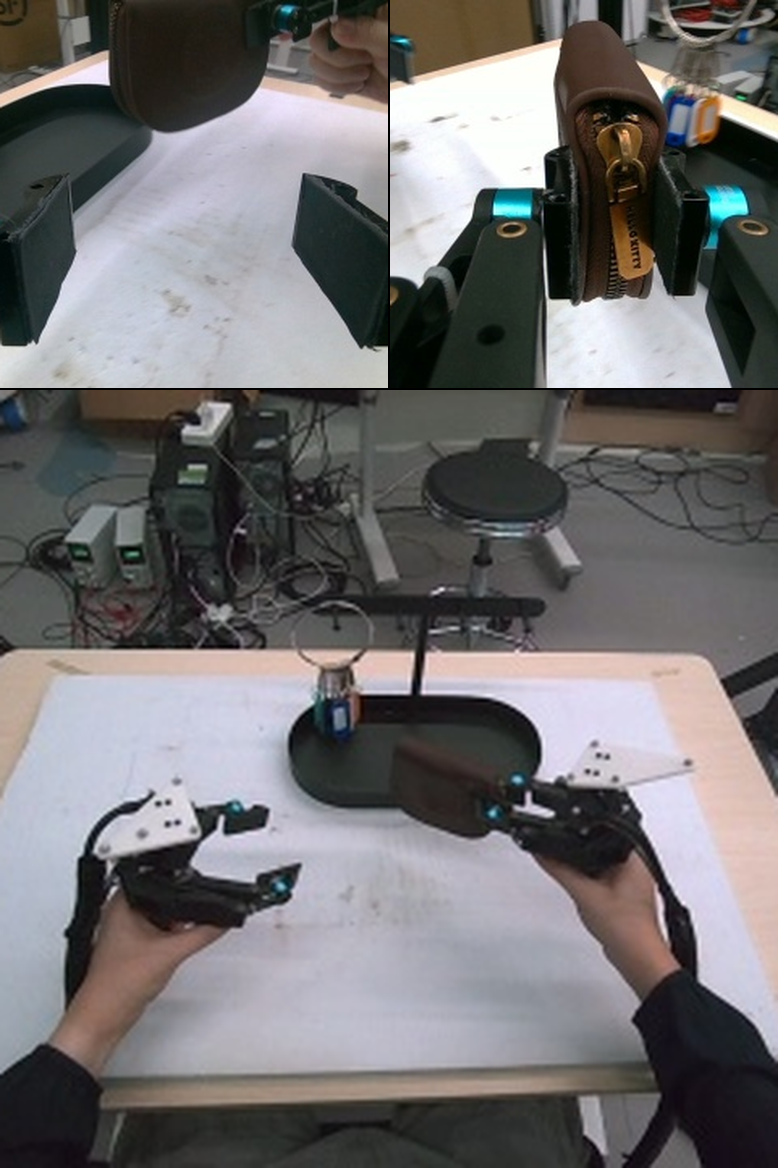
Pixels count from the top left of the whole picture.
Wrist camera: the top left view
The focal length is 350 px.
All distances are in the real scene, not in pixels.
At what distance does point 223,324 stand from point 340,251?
138 mm

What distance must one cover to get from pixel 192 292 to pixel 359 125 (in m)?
0.34

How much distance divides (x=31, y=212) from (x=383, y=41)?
0.944ft

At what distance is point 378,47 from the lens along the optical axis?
0.910 feet

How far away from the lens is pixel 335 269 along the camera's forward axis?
0.10 meters

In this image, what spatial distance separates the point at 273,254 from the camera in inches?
10.41

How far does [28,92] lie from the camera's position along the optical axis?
0.49 m

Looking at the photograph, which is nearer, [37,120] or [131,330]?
[131,330]

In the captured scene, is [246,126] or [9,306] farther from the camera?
[246,126]

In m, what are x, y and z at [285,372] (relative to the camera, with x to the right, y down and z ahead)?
(0.048, 0.096, 0.194)

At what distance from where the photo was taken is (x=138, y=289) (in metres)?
0.23

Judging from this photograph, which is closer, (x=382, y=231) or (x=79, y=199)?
(x=382, y=231)

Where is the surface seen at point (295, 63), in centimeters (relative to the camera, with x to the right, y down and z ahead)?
(75.0, -98.1, 274.1)

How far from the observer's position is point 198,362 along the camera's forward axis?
0.631 ft

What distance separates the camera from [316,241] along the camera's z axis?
104 mm

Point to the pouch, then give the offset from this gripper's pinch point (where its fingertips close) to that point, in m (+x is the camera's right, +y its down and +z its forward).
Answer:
[183, 55], offset (-0.003, -0.087, 0.089)

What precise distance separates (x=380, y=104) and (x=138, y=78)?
44.1cm

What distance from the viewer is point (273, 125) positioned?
1.449 ft
